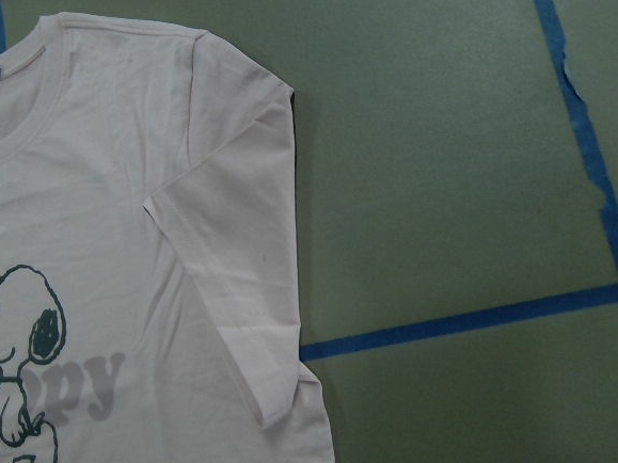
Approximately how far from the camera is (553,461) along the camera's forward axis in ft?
0.868

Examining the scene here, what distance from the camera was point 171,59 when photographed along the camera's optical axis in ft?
1.186

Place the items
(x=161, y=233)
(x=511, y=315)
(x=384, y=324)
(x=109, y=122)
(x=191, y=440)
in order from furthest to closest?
(x=109, y=122) > (x=161, y=233) > (x=191, y=440) > (x=384, y=324) > (x=511, y=315)

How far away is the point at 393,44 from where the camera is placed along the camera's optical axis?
1.027ft

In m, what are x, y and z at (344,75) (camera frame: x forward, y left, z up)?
(0.321, -0.023, 0.102)

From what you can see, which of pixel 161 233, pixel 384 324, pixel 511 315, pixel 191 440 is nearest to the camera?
pixel 511 315

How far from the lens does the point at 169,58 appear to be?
1.188 ft

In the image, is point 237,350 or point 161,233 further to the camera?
point 161,233

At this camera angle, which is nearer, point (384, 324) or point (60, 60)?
point (384, 324)

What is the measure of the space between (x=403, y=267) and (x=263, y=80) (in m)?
0.159

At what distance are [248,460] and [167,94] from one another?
25.7cm

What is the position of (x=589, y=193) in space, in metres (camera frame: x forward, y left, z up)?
(0.271, -0.155, 0.021)

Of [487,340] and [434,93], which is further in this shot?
[434,93]

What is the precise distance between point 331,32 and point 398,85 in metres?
0.061

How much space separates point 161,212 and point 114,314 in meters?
0.080

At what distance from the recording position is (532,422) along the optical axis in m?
0.269

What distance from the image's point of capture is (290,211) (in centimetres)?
32.2

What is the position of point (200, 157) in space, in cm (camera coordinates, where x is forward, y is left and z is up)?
(34.6, 7.6, 5.2)

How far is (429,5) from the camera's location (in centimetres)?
30.8

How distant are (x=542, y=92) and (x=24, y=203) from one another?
38.0 cm

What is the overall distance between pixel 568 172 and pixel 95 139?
32.5 centimetres

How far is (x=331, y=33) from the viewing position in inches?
12.85

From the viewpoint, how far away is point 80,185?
14.73 inches
